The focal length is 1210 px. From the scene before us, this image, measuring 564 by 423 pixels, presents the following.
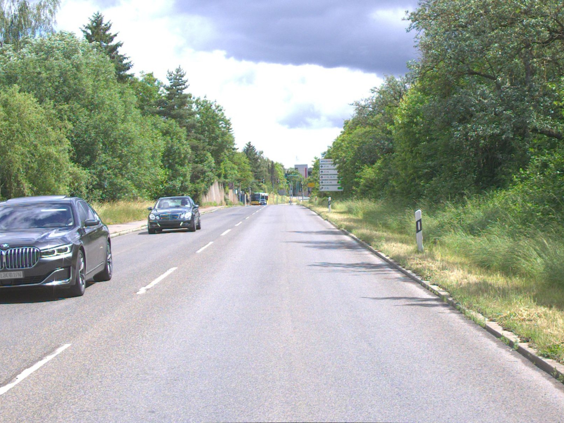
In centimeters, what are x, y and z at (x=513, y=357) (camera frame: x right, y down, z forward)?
(215, 135, 1117)

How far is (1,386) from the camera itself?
31.6 ft

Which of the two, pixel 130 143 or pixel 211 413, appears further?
pixel 130 143

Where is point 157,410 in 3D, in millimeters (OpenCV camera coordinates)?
(-876, 1381, 8474)

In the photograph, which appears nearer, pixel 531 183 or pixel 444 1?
pixel 444 1

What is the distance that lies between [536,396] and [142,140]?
65.6 meters

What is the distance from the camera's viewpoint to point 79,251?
18052 mm

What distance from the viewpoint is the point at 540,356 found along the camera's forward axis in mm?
10816

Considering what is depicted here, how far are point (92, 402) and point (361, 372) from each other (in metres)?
2.71

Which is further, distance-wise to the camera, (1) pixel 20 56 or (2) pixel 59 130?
(1) pixel 20 56

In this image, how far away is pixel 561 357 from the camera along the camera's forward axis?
10331 millimetres

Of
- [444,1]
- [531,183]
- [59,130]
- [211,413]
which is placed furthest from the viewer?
[59,130]

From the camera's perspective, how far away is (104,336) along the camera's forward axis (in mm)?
12719

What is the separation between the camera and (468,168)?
1896 inches

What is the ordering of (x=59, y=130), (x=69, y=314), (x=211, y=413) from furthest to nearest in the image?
(x=59, y=130)
(x=69, y=314)
(x=211, y=413)

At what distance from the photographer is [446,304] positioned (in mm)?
16397

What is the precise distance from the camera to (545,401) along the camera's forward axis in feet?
29.1

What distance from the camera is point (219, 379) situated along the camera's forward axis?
9816mm

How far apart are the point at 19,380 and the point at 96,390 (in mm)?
895

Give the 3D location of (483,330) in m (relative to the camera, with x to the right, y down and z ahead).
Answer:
(2.23, 1.31, 13.34)

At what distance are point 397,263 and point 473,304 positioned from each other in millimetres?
10441

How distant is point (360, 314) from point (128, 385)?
19.8 ft

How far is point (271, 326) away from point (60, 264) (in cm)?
534
